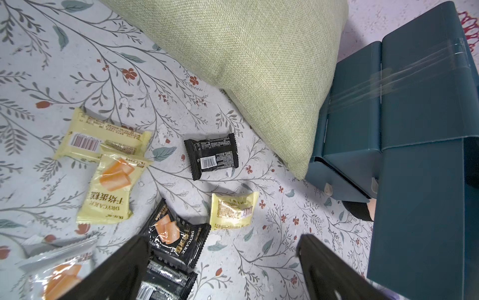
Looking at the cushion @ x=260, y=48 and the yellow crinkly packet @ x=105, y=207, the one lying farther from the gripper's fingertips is the cushion.
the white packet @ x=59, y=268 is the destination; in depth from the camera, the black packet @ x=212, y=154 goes closer
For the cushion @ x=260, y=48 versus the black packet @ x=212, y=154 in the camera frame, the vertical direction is up.
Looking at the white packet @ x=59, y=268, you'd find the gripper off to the right in this shot.
